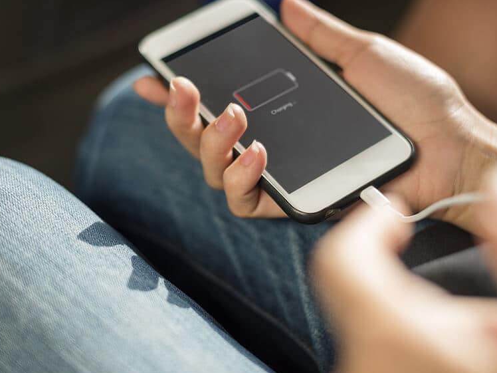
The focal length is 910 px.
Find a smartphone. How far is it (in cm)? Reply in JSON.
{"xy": [282, 105], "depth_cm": 44.4}
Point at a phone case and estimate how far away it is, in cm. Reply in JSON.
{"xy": [345, 199], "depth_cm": 41.7}
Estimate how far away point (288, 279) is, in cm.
42.3
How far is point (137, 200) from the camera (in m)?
0.469
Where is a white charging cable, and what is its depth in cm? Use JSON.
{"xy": [425, 213], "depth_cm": 39.9}
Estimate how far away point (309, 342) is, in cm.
41.3
